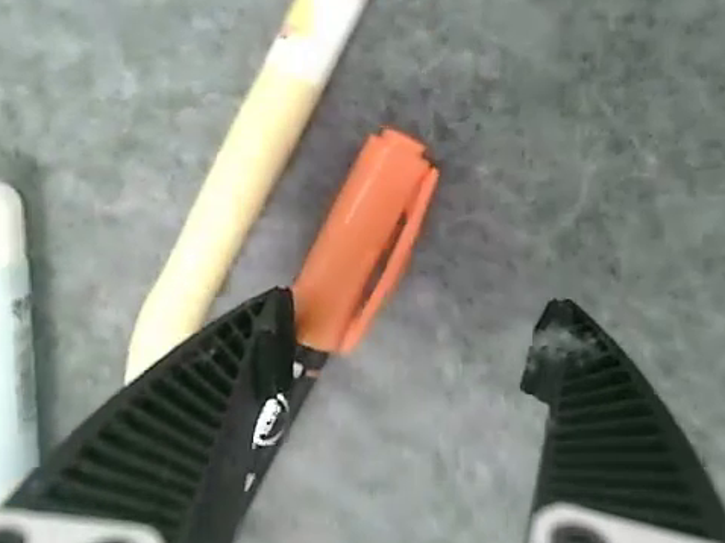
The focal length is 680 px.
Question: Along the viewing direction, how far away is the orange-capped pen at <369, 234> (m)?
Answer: about 0.12 meters

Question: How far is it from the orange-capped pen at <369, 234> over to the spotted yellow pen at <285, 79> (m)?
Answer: about 0.03 meters

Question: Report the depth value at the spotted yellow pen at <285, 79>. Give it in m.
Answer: about 0.12 meters

